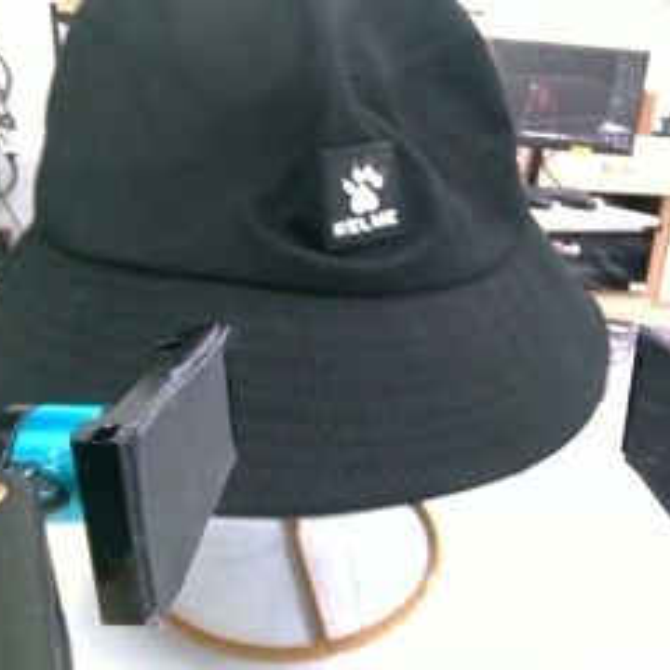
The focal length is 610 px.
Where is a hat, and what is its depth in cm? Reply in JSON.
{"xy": [277, 188], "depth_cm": 18.9}
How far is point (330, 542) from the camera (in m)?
0.320
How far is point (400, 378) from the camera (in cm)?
18.8
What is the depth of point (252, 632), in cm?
26.1
